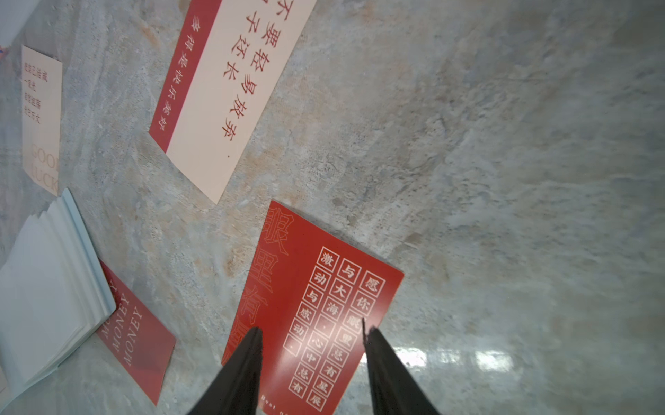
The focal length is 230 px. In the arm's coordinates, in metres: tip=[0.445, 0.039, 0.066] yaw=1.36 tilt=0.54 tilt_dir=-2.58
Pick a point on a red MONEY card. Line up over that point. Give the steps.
Red MONEY card: at (317, 286)
Where the gripper would land: (353, 287)
Error right in the picture ~ -0.025 m
Error up in the picture ~ -0.003 m
Picture right, in the arm's axes = (cos(yaw), sin(yaw)) = (cos(1.36), sin(1.36)) = (0.209, 0.978)
Picture up, in the arm's axes = (-sin(yaw), cos(yaw)) = (-0.978, 0.209)
Move = error right * picture right + error up * picture up = -0.025 * (0.209, 0.978) + (-0.003) * (-0.978, 0.209) = (-0.002, -0.025) m
Goal = tip + move = (0.445, 0.039) + (-0.002, -0.025) = (0.443, 0.014) m
Length of the move = sqrt((-0.002)**2 + (-0.025)**2) = 0.025 m
Lined up already (within 0.02 m)? 0.025 >= 0.02, so no
